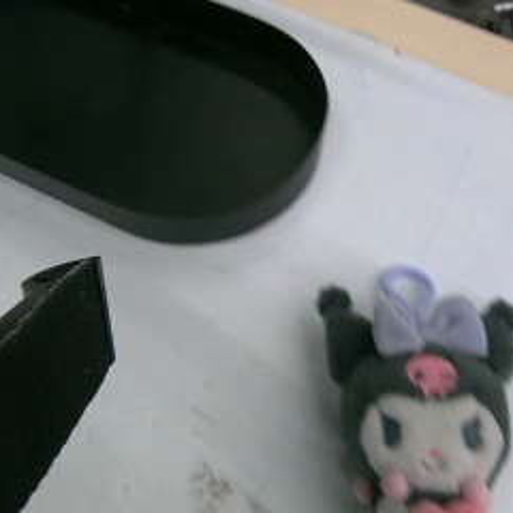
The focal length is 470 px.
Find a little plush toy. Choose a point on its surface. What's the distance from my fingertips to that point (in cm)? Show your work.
Where the fingertips would meet: pixel (316, 283), depth ≈ 11.2 cm
Little plush toy: pixel (422, 364), depth ≈ 18.0 cm
Forward = object depth - fingertip depth = 18.0 - 11.2 = 6.8 cm
Right of the fingertips ≈ 4.6 cm
Down from the fingertips ≈ 3.6 cm
Straight-line distance = √(forward² + right² + down²) = √(6.8² + 4.6² + 3.6²) = 9.0 cm
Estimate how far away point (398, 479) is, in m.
0.17
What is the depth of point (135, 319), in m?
0.23
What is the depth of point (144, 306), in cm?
23.4
